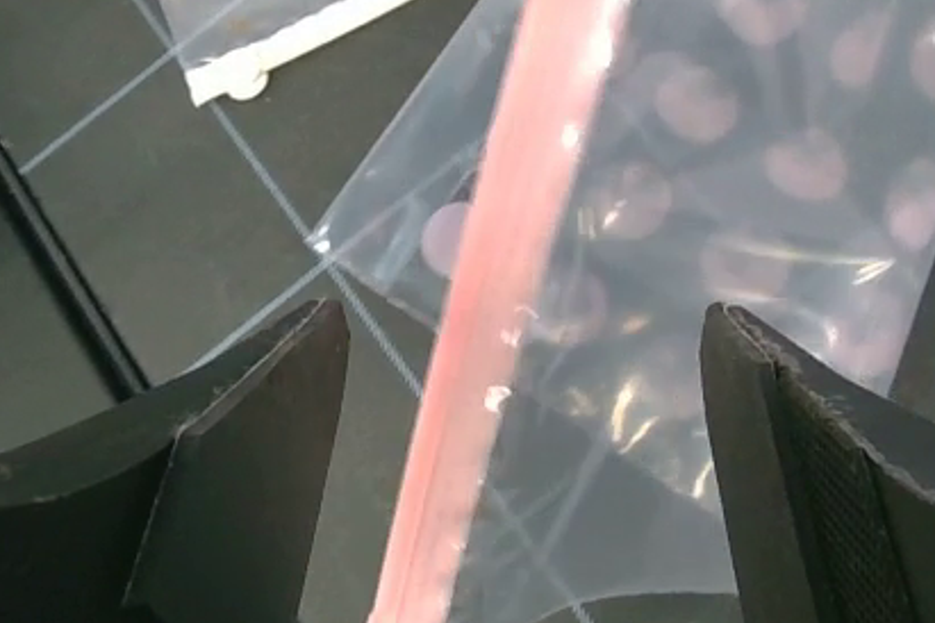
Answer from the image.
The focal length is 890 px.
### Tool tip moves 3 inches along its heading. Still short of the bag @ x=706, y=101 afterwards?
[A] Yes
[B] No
A

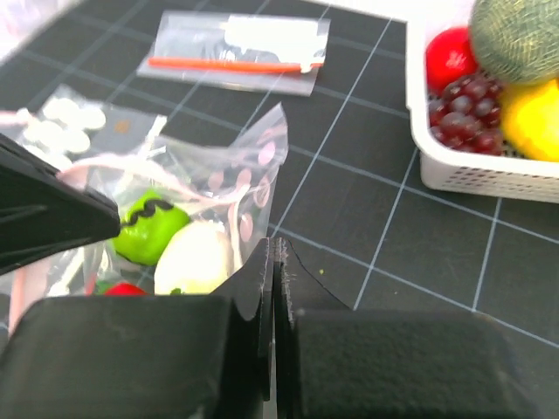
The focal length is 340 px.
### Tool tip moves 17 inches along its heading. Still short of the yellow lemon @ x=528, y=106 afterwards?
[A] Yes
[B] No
B

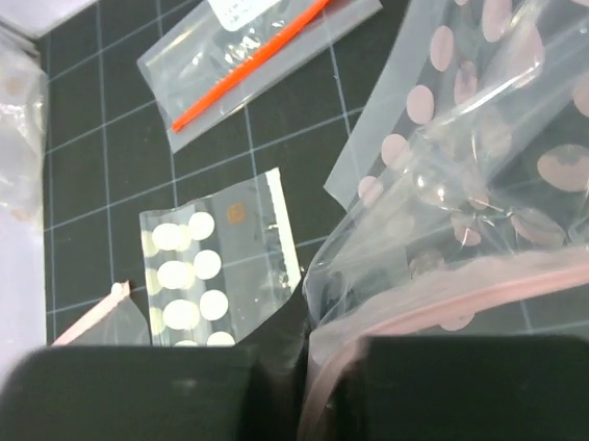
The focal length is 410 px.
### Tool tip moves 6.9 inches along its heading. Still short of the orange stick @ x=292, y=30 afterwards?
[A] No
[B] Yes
B

